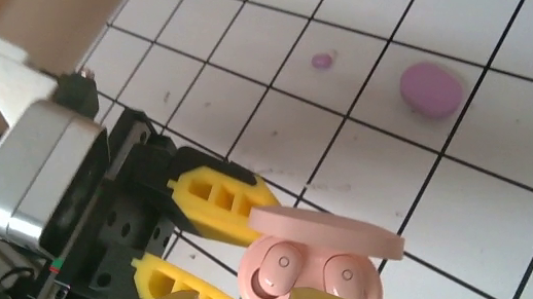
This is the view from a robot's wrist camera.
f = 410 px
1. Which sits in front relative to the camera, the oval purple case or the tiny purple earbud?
oval purple case
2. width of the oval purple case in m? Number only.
0.060
